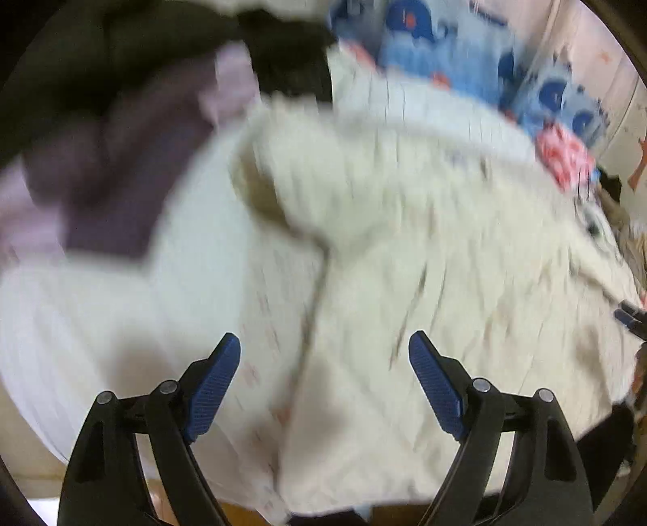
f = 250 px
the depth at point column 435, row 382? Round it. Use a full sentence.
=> The estimated depth of point column 435, row 382 from the camera is 8 centimeters.
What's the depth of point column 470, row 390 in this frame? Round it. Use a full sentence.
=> From where the picture was taken, point column 470, row 390 is about 6 centimeters away.
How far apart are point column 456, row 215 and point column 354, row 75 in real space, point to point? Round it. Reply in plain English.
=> Straight-line distance, point column 456, row 215 to point column 354, row 75: 58 centimeters.
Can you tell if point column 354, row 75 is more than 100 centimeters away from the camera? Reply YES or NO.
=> NO
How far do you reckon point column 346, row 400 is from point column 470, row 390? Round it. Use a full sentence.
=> The real-world distance between point column 346, row 400 and point column 470, row 390 is approximately 15 centimeters.
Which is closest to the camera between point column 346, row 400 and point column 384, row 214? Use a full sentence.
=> In the depth comparison of point column 346, row 400 and point column 384, row 214, the closer one is point column 346, row 400.
